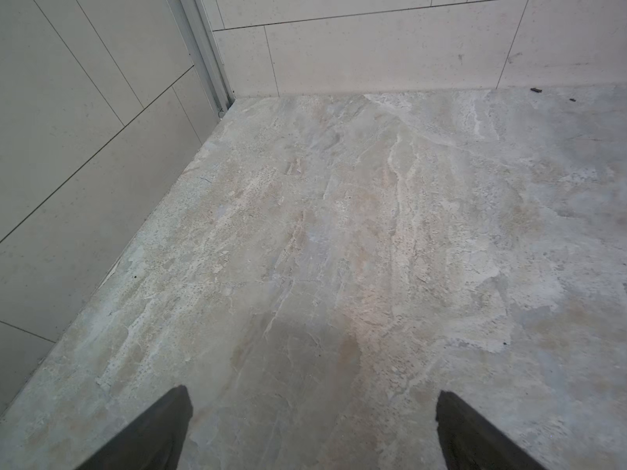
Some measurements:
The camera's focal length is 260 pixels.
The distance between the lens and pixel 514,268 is 181 millimeters.
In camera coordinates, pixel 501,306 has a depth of 168 millimeters.
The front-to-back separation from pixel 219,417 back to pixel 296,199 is 98 millimeters.
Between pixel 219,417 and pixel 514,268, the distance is 214 millimeters.
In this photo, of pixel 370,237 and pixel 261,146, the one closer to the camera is pixel 370,237.
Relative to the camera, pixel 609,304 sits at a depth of 159 millimeters.
